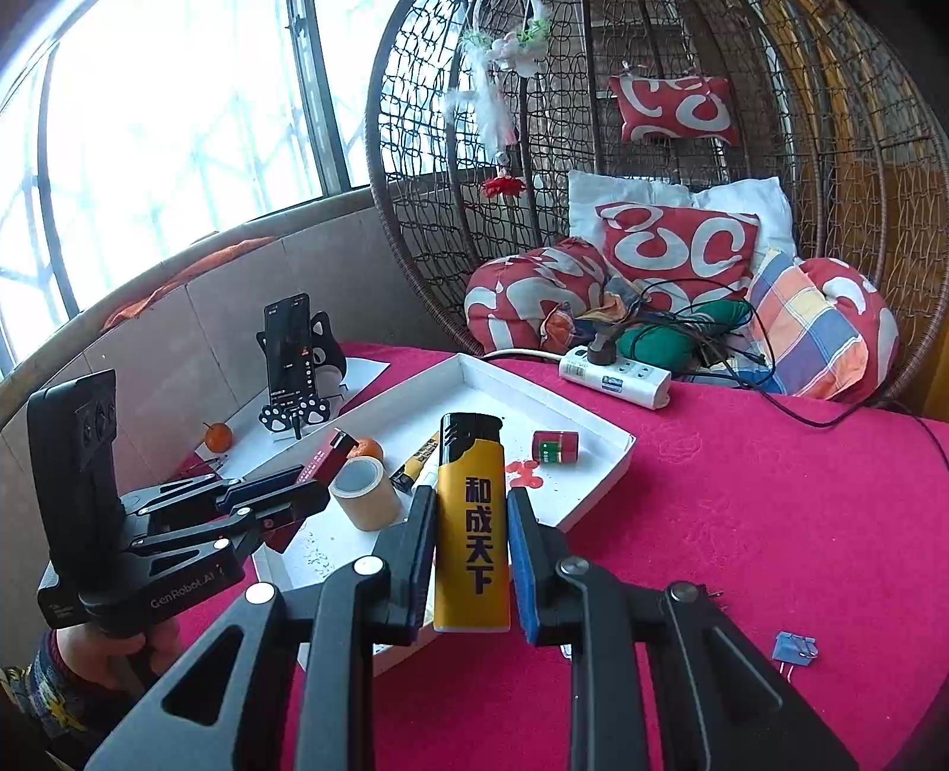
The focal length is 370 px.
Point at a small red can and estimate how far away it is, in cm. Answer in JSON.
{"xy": [554, 446], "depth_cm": 31.6}
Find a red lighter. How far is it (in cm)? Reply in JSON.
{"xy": [330, 460], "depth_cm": 19.2}
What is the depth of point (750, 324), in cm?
48.4
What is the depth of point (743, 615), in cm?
16.6
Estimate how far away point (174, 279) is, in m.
0.411
